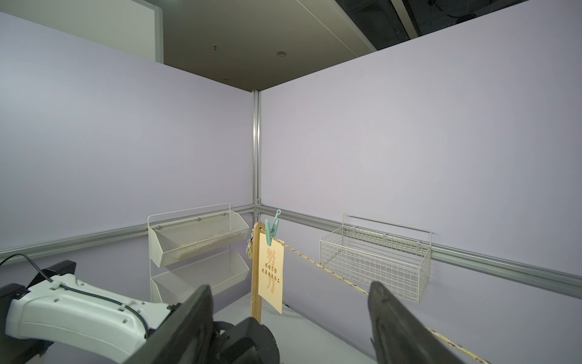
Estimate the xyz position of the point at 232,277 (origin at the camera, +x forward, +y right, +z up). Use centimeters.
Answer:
(88.4, -23.8, -40.0)

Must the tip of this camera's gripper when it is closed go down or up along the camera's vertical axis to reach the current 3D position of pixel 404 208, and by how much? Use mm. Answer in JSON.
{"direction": "down", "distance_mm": 34}

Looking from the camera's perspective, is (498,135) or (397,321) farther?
(498,135)

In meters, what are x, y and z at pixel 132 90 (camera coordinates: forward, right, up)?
(0.660, -0.502, 0.264)

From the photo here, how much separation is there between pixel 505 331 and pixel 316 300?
21.85 inches

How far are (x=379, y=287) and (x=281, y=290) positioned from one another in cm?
39.6

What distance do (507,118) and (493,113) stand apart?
0.03m

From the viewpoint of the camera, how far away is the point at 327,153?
2.572 ft

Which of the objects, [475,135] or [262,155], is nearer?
[475,135]

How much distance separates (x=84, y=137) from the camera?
58.4 centimetres

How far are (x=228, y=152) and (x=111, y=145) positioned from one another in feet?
1.35

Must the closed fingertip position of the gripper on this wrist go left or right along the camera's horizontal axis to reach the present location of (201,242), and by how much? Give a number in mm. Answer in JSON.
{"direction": "left", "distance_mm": 298}

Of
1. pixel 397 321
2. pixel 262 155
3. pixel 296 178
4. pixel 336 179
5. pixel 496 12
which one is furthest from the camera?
pixel 262 155

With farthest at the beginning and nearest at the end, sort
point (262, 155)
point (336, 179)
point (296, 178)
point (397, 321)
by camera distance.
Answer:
1. point (262, 155)
2. point (296, 178)
3. point (336, 179)
4. point (397, 321)

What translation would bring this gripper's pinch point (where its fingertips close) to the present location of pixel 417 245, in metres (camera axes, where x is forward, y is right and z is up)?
(0.481, 0.367, -0.128)

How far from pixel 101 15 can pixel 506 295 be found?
1471 mm

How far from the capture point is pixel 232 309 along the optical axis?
901 millimetres

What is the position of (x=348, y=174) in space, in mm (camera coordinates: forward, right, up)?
(729, 217, 12)

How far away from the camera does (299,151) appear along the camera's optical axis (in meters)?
0.87

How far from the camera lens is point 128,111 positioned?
655 millimetres

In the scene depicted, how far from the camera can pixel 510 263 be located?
47.1 centimetres

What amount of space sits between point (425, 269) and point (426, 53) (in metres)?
0.54

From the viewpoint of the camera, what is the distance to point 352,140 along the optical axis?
0.71m

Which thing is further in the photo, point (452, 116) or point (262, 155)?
point (262, 155)

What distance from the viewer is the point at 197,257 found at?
32.68 inches

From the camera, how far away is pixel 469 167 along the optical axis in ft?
1.69

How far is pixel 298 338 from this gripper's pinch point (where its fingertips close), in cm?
82.8
